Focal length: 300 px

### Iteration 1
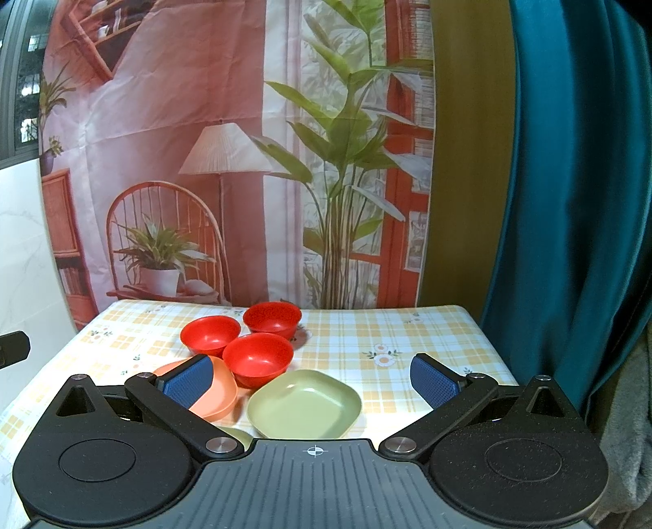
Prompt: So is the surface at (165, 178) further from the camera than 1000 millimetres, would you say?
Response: Nope

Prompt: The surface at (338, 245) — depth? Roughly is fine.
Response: 746 millimetres


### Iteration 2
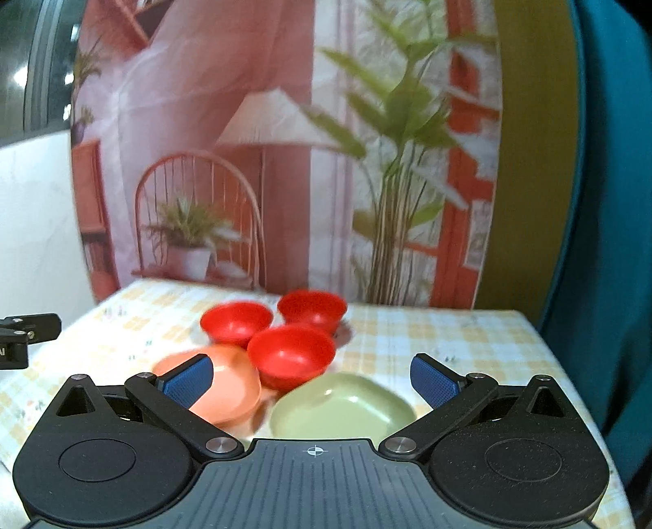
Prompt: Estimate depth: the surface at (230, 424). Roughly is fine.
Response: 323 millimetres

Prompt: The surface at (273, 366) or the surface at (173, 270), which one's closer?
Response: The surface at (273, 366)

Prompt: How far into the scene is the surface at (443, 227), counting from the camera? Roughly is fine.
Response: 599 millimetres


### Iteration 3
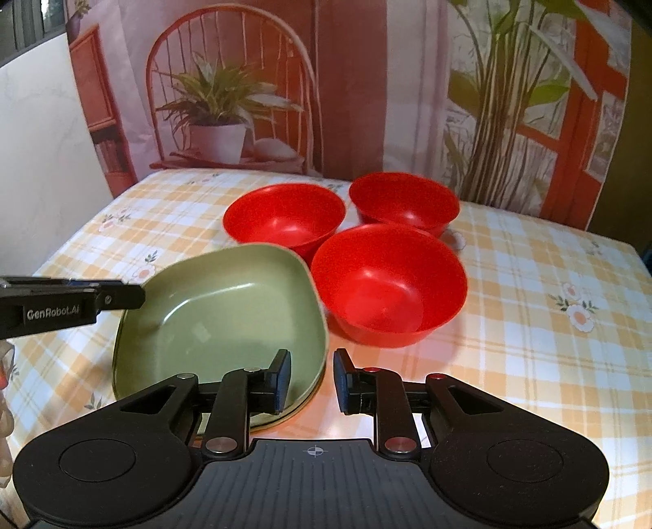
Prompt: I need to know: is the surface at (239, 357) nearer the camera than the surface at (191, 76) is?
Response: Yep

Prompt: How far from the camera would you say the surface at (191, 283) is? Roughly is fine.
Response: 220 millimetres

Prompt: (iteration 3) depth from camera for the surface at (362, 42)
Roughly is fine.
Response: 347 millimetres

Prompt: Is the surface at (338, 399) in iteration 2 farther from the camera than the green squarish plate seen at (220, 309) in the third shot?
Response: Yep


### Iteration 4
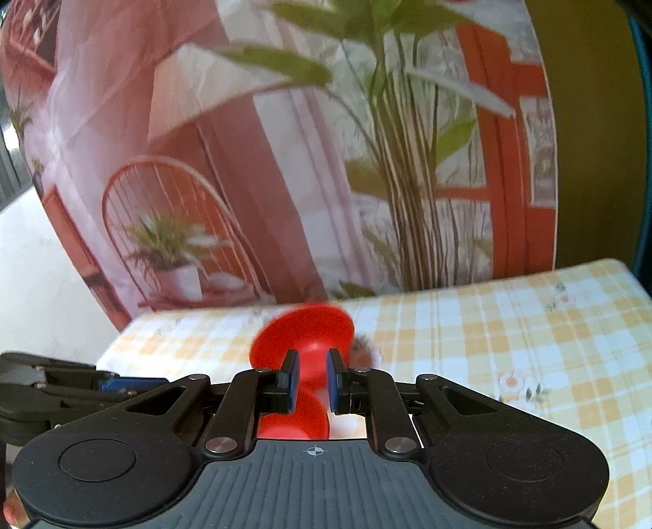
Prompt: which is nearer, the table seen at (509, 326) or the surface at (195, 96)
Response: The table seen at (509, 326)

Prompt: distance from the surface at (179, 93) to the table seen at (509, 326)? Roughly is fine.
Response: 570 millimetres

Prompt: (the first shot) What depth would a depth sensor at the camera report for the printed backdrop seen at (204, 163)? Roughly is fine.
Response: 684 millimetres


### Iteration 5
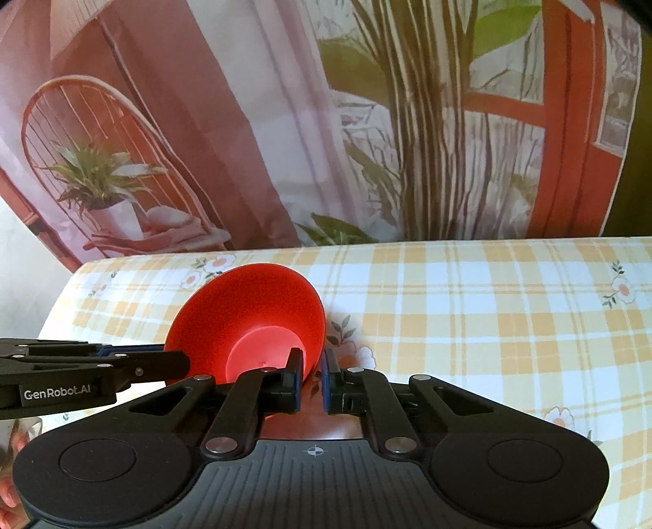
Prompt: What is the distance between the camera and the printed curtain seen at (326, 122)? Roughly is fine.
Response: 261 millimetres

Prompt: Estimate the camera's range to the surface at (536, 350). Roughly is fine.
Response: 176 millimetres

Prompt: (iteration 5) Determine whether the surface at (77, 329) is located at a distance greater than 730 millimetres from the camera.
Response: Nope

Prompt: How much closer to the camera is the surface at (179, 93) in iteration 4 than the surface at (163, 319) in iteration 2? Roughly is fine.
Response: 176 millimetres

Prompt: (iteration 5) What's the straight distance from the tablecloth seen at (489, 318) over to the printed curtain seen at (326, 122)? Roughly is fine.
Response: 225 millimetres

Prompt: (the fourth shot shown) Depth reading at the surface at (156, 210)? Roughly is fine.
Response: 549 millimetres

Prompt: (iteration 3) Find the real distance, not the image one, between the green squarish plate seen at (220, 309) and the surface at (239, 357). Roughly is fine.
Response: 43 millimetres

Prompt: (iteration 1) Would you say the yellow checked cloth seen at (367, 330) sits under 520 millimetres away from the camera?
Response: Nope

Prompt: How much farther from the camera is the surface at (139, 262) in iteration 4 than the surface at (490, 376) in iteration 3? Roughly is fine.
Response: 465 millimetres

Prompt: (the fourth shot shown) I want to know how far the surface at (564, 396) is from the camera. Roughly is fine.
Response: 196 millimetres

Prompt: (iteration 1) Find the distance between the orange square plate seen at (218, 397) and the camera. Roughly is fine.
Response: 464 millimetres

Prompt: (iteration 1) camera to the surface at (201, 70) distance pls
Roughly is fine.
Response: 579 millimetres

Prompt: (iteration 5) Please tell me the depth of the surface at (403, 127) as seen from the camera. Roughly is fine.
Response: 240 millimetres

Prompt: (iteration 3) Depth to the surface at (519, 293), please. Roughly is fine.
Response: 260 millimetres

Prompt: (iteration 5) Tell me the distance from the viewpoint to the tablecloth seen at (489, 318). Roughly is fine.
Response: 206 millimetres

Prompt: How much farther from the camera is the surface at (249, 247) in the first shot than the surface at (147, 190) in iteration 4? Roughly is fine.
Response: 253 millimetres

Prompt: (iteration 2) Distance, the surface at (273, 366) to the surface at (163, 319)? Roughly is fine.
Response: 278 millimetres

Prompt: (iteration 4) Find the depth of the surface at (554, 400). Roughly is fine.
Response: 199 millimetres

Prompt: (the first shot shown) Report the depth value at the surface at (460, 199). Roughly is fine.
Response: 687 millimetres

